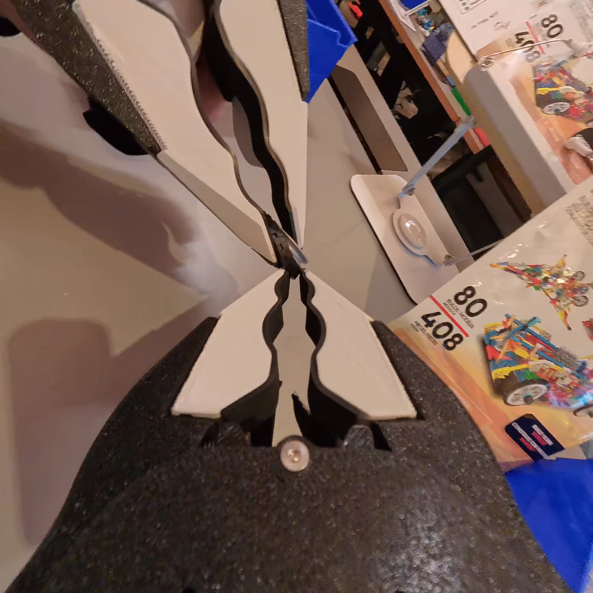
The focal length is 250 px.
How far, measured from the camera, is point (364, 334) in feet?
0.29

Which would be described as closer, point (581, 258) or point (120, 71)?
point (120, 71)

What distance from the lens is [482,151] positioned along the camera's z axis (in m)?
1.09

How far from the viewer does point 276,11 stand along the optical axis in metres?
0.09

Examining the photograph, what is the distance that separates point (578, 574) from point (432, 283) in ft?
0.99

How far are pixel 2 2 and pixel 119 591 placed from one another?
0.20 m

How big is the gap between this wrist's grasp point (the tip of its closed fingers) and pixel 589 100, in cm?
34.8

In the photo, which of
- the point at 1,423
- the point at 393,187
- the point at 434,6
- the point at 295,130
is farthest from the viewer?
the point at 434,6

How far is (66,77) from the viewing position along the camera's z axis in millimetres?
218

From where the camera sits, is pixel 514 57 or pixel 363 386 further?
pixel 514 57

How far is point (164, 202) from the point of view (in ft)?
0.73

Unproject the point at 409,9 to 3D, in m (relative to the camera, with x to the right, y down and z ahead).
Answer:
(0.708, -1.805, 1.564)

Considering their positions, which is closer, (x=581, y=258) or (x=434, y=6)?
(x=581, y=258)

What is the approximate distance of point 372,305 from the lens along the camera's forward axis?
310 millimetres

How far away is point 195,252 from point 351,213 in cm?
22.8

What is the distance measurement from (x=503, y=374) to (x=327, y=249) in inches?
8.94

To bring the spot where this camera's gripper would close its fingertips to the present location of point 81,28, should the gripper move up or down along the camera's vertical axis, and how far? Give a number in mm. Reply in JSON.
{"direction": "up", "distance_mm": 64}

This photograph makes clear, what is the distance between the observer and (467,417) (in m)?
0.06

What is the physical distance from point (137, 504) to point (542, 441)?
392mm

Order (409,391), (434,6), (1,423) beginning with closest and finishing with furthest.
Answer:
(409,391) → (1,423) → (434,6)

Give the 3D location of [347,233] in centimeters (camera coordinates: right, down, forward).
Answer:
(6.9, -8.6, 33.5)

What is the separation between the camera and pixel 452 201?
1.22 meters

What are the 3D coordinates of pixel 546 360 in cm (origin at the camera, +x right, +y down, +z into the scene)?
(24.5, 6.3, 24.4)

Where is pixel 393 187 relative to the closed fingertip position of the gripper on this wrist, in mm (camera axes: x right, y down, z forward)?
(168, -176, 281)

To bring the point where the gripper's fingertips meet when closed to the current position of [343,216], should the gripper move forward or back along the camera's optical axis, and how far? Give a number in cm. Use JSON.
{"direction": "forward", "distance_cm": 19.1}

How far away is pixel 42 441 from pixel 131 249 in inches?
5.22

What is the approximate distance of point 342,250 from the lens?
1.045ft
